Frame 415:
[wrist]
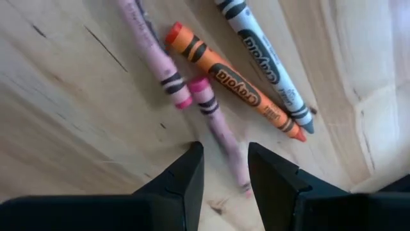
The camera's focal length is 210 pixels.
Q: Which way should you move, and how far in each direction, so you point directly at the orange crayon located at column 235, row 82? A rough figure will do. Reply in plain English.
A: Correction is 0 centimetres right and 4 centimetres up.
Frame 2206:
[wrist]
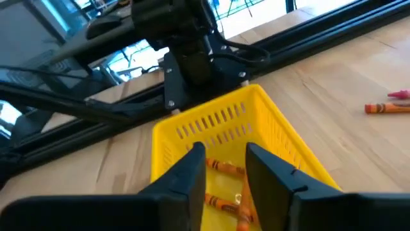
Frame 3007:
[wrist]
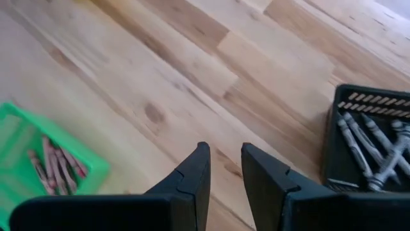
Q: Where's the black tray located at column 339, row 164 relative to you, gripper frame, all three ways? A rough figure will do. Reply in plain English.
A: 14 centimetres right, 8 centimetres down and 11 centimetres forward in the hand's frame.
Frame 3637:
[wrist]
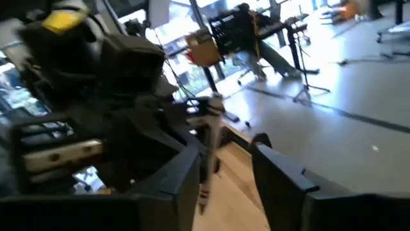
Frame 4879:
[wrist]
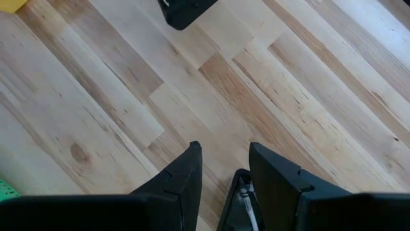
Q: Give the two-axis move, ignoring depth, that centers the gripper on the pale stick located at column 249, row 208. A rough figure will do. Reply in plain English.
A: Approximately 4 centimetres right and 15 centimetres down.
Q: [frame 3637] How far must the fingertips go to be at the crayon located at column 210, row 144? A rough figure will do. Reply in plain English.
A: The fingertips are 3 centimetres from the crayon located at column 210, row 144.
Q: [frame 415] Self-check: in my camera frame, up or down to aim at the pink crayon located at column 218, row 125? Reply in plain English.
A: It's up.
